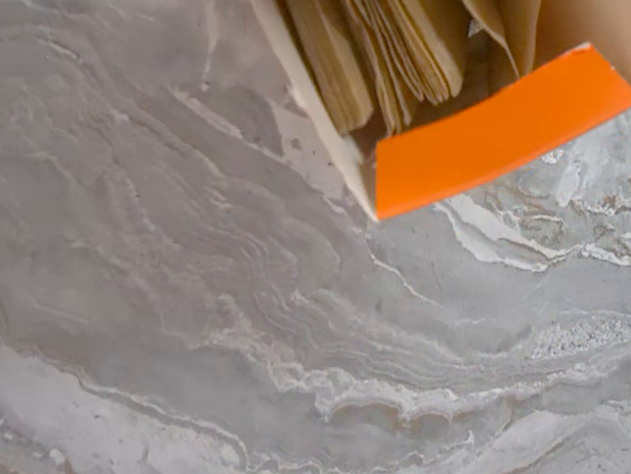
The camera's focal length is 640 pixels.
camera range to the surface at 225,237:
24 cm
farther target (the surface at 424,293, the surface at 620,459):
the surface at 620,459
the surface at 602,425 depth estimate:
29 cm
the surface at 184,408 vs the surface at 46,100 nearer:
the surface at 46,100
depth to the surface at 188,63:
21 cm
